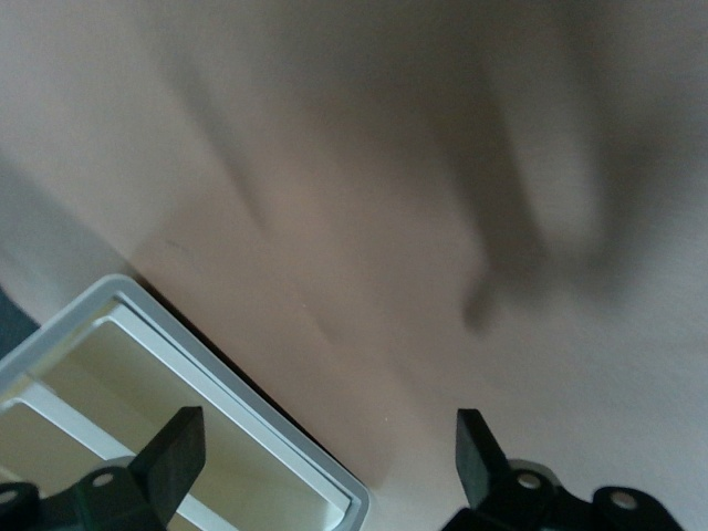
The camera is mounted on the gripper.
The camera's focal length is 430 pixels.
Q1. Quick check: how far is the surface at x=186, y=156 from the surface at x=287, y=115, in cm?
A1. 6.5 centimeters

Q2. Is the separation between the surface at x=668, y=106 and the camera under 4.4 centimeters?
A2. No

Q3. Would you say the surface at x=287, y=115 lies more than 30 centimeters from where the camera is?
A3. No

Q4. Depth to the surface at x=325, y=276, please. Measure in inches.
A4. 7.6 inches

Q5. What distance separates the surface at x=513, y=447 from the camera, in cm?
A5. 21.4 centimeters

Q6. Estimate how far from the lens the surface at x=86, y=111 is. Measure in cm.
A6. 19.8 centimeters

